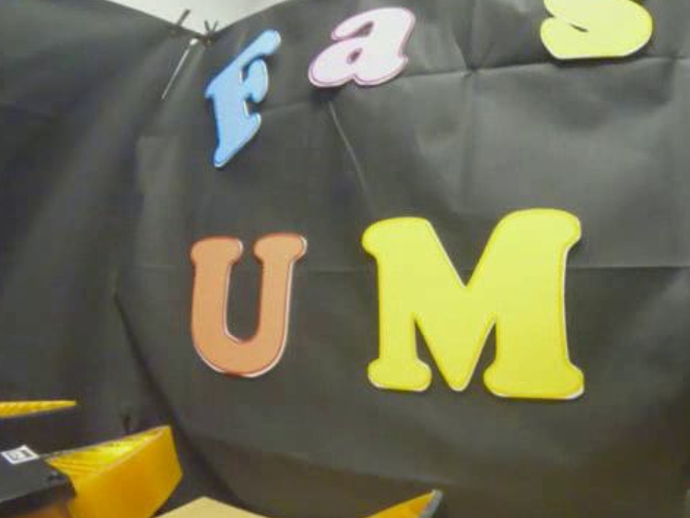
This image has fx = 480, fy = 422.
(1) Is the spot at pixel (x=462, y=147) nearer the camera than the spot at pixel (x=525, y=379), or is it the reverse?
Solution: The spot at pixel (x=525, y=379)
(2) Is the spot at pixel (x=323, y=37) nearer the camera than the spot at pixel (x=547, y=123), or is it the reverse?
Solution: The spot at pixel (x=547, y=123)
(3) Is the spot at pixel (x=559, y=413) nearer the camera than the spot at pixel (x=380, y=464), or is it the reverse?
Solution: The spot at pixel (x=559, y=413)
